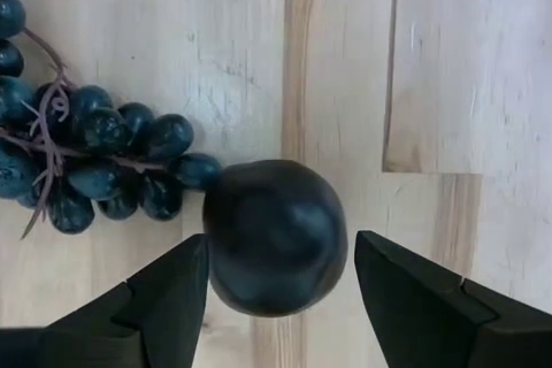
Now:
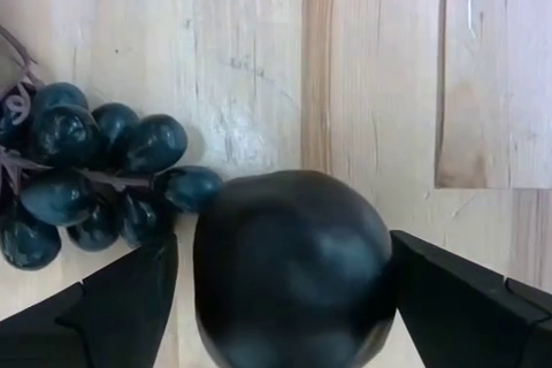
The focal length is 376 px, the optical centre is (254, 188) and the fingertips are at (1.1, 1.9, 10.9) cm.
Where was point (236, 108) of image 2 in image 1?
[230, 107]
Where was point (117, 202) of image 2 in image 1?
[139, 182]
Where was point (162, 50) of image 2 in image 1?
[171, 58]
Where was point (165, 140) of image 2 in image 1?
[177, 134]
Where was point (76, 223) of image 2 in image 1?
[109, 198]
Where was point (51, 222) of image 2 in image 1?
[91, 197]
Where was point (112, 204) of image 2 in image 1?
[133, 182]
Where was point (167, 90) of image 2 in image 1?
[174, 91]
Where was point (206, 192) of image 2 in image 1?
[207, 174]
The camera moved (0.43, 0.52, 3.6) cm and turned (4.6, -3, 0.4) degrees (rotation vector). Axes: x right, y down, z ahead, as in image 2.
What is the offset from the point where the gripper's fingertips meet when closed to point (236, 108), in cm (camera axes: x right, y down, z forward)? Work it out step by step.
Match in image 1: (230, 107)
Lens distortion: small
Without the rotation = (230, 107) rotated by (-4.6, 3, -0.4) degrees = (249, 138)
Shift in y = 138 - 108 = 30 px
Pixels from centre = 138 - 188 = -50 px
Depth = (focal length · move down - pixels from centre · move ahead) / shift = (376 · 0.52 - (-50) · 3.6) / 30 = (195.52 - (-180)) / 30 = 375.52 / 30 = 12.5 cm
Right of the camera = (x - centre x) · depth / focal length = (236 - 254) · 12.5 / 376 = -0.6 cm
Down from the camera = (y - centre y) · depth / focal length = (108 - 188) · 12.5 / 376 = -2.7 cm
Offset = (right, down, depth) - fingertips = (-0.6, -2.7, 12.5) - (1.1, 1.9, 10.9) = (-1.7, -4.6, 1.6) cm
Is that point where the fingertips would close? no
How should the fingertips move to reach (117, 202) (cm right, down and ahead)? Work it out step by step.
Match in image 1: (139, 182)
Lens distortion: small
Without the rotation = (139, 182) rotated by (-4.6, 3, -0.4) degrees = (160, 213)
Shift in x = 160 - 117 = 43 px
Pixels from centre = 160 - 254 = -94 px
Depth = (focal length · move right - pixels from centre · move ahead) / shift = (376 · 0.43 - (-94) · 3.6) / 43 = (161.68 - (-338.4)) / 43 = 500.08 / 43 = 11.6 cm
Right of the camera = (x - centre x) · depth / focal length = (117 - 254) · 11.6 / 376 = -4.2 cm
Down from the camera = (y - centre y) · depth / focal length = (202 - 188) · 11.6 / 376 = 0.4 cm
Offset = (right, down, depth) - fingertips = (-4.2, 0.4, 11.6) - (1.1, 1.9, 10.9) = (-5.3, -1.5, 0.7) cm
Is that point where the fingertips would close? no
